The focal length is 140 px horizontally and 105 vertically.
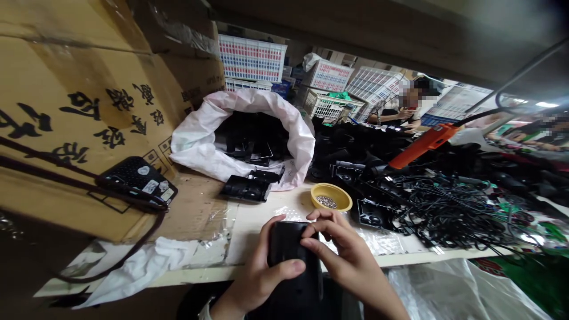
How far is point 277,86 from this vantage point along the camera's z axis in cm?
290.3

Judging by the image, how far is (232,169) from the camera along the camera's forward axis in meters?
0.39

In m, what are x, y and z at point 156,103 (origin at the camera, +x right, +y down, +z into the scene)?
(-0.252, -0.145, 0.278)

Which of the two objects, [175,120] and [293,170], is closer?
[175,120]

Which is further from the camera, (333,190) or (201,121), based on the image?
(333,190)

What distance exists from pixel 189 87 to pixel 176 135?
0.652 feet

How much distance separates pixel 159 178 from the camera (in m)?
0.28

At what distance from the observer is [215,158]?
0.36 m

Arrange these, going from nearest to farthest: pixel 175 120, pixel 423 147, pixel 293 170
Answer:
1. pixel 423 147
2. pixel 175 120
3. pixel 293 170

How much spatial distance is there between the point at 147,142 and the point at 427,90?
1.84 m

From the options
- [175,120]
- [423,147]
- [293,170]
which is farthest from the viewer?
[293,170]

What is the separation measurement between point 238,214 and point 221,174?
14.1 cm

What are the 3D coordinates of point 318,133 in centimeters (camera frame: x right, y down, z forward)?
(15.7, -15.0, 63.5)

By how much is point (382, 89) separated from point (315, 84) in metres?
0.94

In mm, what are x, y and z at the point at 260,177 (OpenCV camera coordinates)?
(-71, 77, 433)

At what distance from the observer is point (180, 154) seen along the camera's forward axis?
13.43 inches

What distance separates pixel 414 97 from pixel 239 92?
4.951 feet

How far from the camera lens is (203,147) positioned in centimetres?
36.5

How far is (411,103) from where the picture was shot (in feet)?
3.77

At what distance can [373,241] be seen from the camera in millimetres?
327

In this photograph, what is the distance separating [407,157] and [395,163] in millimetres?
33

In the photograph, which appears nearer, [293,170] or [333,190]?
[333,190]

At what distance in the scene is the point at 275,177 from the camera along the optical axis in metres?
0.43
